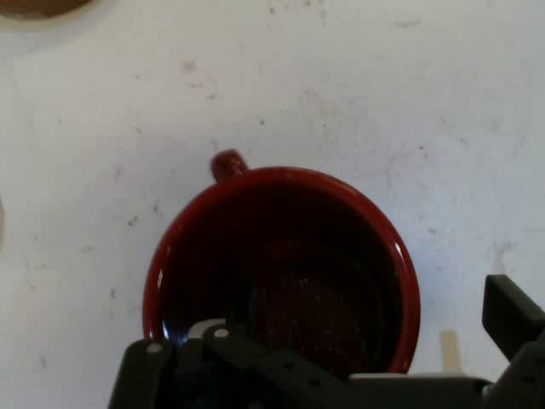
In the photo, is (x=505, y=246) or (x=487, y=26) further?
(x=487, y=26)

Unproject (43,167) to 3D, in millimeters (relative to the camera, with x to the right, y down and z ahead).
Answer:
(-140, -23, 318)

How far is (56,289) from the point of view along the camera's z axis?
29.5 centimetres

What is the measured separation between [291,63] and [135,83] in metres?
0.098

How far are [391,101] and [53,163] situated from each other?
0.205 meters

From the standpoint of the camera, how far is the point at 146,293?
191 millimetres

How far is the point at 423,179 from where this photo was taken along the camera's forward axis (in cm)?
27.1

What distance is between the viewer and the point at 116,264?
0.292 meters

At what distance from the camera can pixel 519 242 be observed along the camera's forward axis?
254 mm

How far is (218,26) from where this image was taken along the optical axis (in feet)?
1.053

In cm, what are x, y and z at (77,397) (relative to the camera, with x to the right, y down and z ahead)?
(-10.4, 10.3, 27.6)

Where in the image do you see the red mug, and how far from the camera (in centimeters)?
[281,273], 26.8 centimeters

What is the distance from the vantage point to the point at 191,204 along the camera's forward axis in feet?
0.642

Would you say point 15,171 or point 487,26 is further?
point 15,171

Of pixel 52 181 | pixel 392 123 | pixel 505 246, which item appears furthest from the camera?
pixel 52 181

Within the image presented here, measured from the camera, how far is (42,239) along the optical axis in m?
0.305

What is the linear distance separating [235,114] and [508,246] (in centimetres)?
16.3

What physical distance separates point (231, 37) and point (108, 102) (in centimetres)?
8.6
